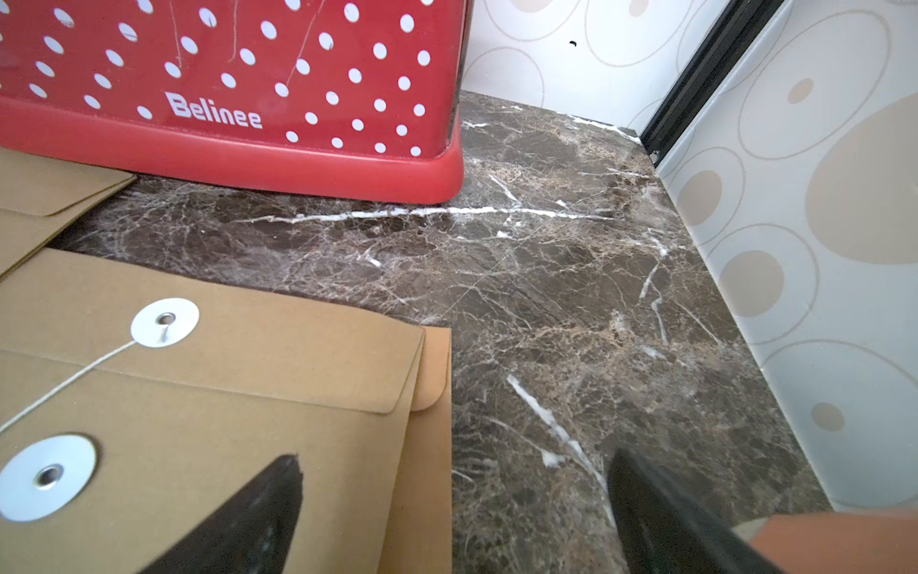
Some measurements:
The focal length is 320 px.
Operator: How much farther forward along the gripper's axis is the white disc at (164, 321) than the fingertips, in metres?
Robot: Around 0.065 m.
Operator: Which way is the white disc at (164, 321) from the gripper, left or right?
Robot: Left.
